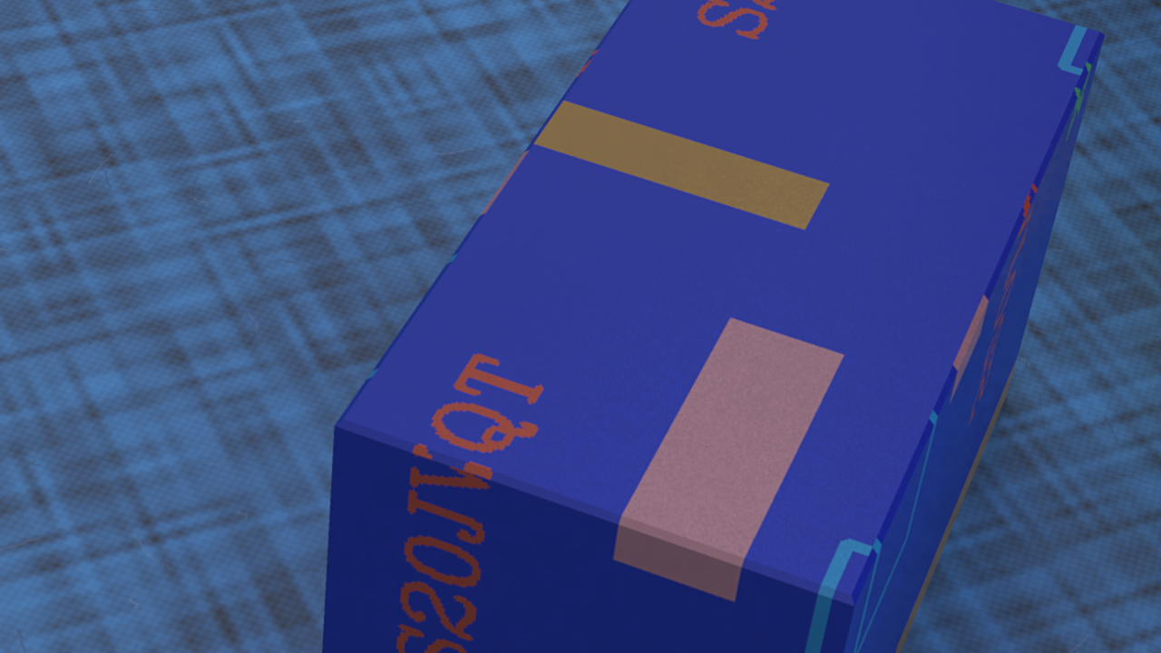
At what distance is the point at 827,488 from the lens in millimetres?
334

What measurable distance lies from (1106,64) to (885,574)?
21.8 centimetres

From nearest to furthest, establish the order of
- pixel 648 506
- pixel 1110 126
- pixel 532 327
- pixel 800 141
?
pixel 648 506
pixel 532 327
pixel 800 141
pixel 1110 126

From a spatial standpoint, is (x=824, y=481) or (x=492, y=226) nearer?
(x=824, y=481)

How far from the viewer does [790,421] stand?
1.123 feet

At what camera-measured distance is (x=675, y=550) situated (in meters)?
0.326

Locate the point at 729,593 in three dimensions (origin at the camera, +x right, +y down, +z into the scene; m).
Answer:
(0.018, 0.032, 0.327)

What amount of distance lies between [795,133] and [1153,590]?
10.1 centimetres

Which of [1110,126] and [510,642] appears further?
[1110,126]

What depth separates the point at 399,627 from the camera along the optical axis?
353 mm

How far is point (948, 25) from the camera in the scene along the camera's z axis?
1.348ft

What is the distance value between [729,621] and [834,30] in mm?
112

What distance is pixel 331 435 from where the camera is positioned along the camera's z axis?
1.442 ft

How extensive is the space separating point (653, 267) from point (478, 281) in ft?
0.077

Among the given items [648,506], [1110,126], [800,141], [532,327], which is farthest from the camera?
[1110,126]

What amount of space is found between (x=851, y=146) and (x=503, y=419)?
0.252 ft

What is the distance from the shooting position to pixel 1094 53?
0.410 m

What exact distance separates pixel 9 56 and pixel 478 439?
204 mm

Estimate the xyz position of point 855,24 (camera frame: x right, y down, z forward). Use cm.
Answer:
(4.1, -4.5, 40.9)

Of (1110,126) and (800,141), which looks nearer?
(800,141)

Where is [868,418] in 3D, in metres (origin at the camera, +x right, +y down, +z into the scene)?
(0.036, 0.011, 0.344)

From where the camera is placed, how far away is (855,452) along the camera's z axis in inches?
13.36

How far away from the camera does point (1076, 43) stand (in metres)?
0.410
